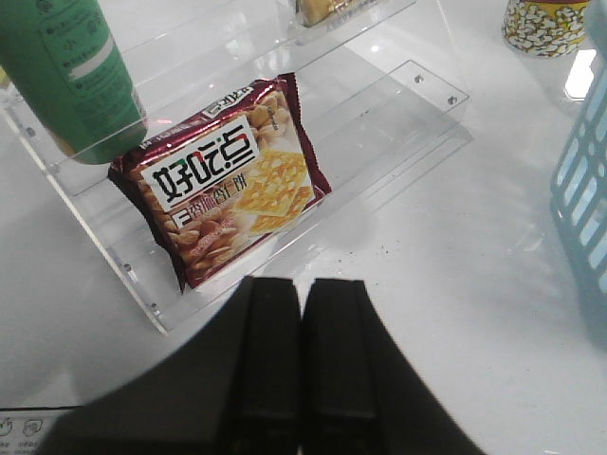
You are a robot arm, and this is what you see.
Question: If you're looking at the popcorn cup in the image and want to look at the green tube next, which way do you shift your gaze, left or right?
Answer: left

Question: Making a collage where they overlap and the real depth order is kept, which of the popcorn cup or the green tube goes in front?
Answer: the green tube

Question: Would the popcorn cup need a longer hook than the green tube to pull it in to the camera?
Answer: yes

Question: Bucketing x into two bins where bin 0 is the right half, which does the green tube fall in, column 1 or column 0?
Answer: column 1

Question: If a hand at the photo's centre retreats from the popcorn cup, does it go right or left?
Answer: left

